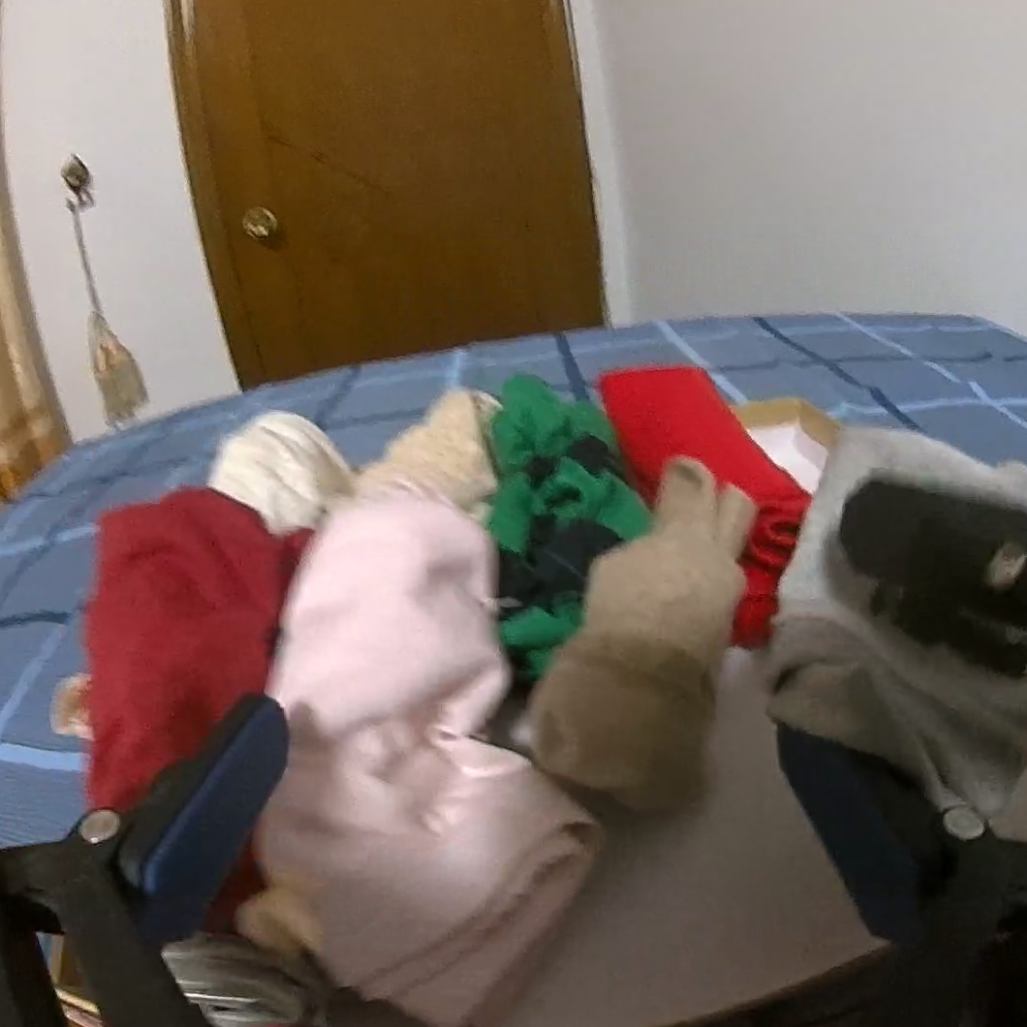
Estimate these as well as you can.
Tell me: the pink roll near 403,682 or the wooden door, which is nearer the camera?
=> pink roll
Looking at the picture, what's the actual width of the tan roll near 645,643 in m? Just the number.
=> 0.037
